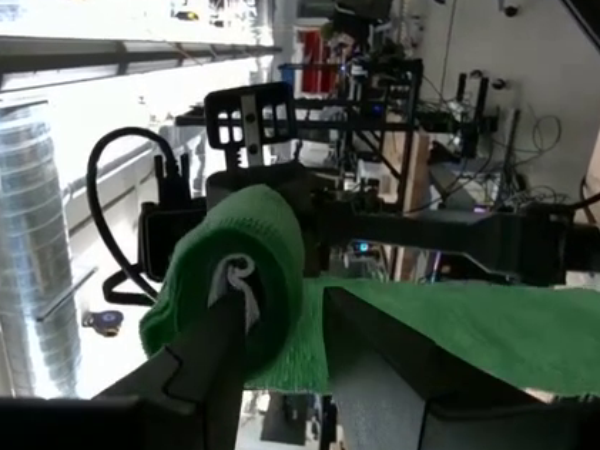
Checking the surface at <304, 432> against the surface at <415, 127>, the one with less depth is the surface at <415, 127>.
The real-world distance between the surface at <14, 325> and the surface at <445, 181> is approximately 2.63 metres.
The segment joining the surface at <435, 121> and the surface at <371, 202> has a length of 1.07 metres.
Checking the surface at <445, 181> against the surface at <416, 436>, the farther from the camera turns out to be the surface at <445, 181>.
